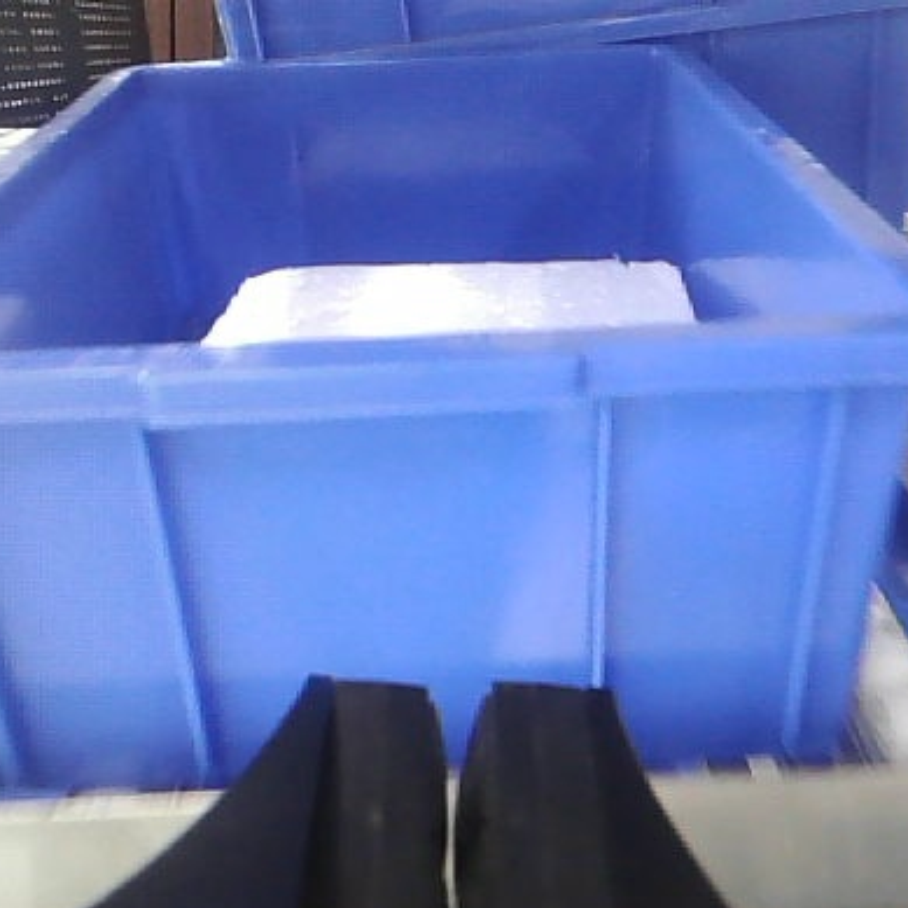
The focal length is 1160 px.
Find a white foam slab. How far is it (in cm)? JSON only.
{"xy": [449, 306], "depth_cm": 60.2}
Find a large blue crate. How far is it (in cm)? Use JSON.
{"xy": [381, 446], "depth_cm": 35.3}
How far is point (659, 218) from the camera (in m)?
0.710
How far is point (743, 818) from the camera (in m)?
0.382
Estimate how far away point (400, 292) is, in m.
0.626
